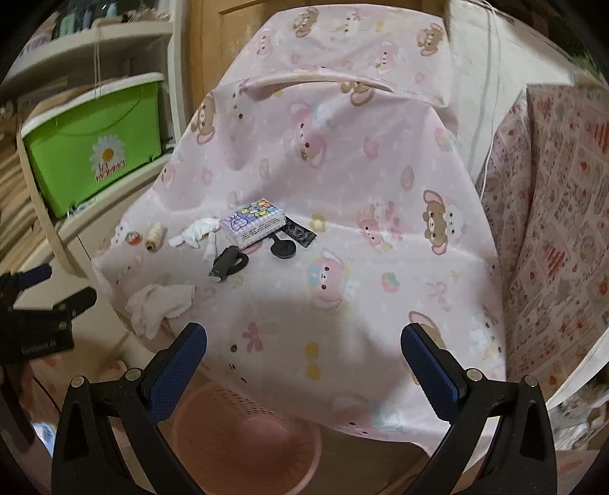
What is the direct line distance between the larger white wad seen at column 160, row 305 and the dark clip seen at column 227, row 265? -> Approximately 86 mm.
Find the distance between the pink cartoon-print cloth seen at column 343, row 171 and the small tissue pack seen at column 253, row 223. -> About 130 mm, straight-line.
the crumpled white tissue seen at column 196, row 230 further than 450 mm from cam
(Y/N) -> N.
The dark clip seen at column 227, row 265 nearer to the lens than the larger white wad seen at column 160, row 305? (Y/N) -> N.
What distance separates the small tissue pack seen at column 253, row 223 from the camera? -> That's 279 mm.
